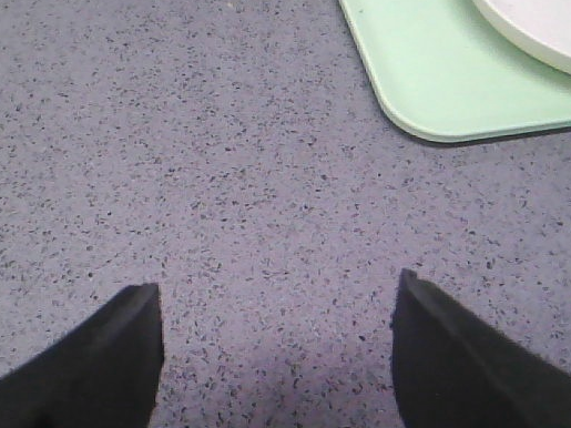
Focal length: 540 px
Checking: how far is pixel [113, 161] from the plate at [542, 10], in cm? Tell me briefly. approx 28.9 centimeters
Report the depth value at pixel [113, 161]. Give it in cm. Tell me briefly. It's 27.9 centimeters away.
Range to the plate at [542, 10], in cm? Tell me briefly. Close to 35.7 centimeters.
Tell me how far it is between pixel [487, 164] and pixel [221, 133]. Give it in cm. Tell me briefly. Somewhere around 14.3 centimeters.
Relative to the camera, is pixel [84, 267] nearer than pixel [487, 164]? Yes
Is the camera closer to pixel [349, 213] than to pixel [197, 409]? No
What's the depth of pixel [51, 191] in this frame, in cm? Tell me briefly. 26.8 centimeters.
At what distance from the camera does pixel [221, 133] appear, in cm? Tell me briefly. 29.2 centimeters, roughly.
